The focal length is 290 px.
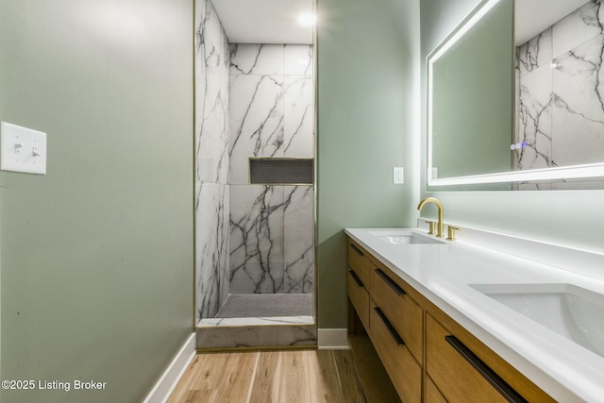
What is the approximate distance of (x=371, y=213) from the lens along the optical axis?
6.60 feet

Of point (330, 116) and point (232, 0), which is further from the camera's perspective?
point (232, 0)

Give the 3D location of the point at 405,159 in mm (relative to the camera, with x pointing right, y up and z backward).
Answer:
(725, 291, -2033)

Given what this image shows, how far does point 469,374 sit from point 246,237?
2.62m

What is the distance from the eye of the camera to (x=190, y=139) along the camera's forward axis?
1.85 m

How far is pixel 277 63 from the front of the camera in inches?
121

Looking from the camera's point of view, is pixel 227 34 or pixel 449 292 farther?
pixel 227 34

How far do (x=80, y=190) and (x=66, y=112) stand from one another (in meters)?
0.22

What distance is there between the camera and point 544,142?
1043mm

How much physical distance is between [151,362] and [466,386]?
1317 millimetres

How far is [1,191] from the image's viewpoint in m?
0.64

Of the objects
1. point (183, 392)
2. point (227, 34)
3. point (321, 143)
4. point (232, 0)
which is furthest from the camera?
point (227, 34)

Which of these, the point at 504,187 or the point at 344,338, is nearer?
the point at 504,187

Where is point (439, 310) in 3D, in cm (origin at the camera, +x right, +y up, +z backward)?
(35, -28, -74)

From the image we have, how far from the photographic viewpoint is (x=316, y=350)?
6.44 ft

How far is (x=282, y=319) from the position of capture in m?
2.06

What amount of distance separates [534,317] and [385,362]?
1.90 ft

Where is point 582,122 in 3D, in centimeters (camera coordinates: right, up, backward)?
(87, 25, -90)

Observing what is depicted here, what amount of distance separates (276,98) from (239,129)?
1.67ft

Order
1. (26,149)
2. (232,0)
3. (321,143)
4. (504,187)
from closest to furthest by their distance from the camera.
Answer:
(26,149), (504,187), (321,143), (232,0)

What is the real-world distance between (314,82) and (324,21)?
1.37 feet

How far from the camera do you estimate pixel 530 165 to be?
3.61ft

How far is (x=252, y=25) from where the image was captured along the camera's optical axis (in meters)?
2.72
